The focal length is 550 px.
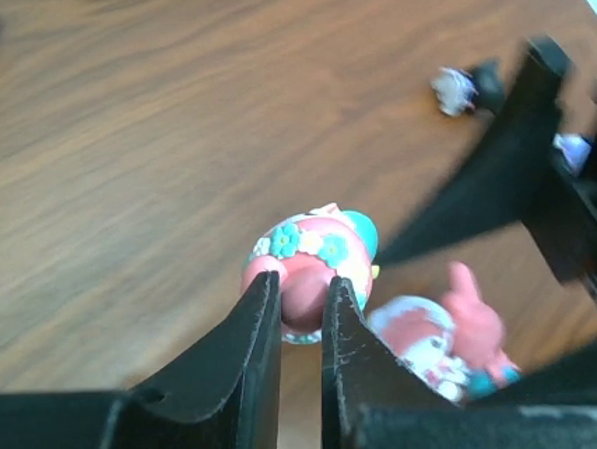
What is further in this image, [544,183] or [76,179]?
[76,179]

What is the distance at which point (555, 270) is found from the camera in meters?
0.241

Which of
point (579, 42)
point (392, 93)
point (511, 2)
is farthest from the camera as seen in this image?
point (579, 42)

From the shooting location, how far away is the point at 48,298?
260 mm

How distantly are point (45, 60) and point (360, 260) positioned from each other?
216mm

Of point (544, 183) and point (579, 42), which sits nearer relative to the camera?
point (544, 183)

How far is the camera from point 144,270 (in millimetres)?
282

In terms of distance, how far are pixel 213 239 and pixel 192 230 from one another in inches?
0.49

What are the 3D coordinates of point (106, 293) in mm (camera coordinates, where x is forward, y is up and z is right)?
(271, -33, -92)

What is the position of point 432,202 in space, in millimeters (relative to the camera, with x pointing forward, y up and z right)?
(235, 10, 59)

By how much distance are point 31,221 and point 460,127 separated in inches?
12.08

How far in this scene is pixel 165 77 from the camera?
0.319 meters

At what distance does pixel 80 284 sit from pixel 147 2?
0.574 feet

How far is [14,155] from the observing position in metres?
0.271

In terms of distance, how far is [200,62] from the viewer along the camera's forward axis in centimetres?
33.3

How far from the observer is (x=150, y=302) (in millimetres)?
279

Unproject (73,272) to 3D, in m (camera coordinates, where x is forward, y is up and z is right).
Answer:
(0.268, -0.022, -0.107)

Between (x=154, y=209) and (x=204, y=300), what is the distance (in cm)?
5.5

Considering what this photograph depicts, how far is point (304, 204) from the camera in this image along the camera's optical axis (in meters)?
0.335

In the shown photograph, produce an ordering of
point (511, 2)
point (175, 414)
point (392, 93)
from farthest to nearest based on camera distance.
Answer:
point (511, 2)
point (392, 93)
point (175, 414)

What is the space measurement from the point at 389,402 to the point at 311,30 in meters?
0.348

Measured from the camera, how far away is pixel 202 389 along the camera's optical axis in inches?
3.08

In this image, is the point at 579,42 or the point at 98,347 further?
the point at 579,42
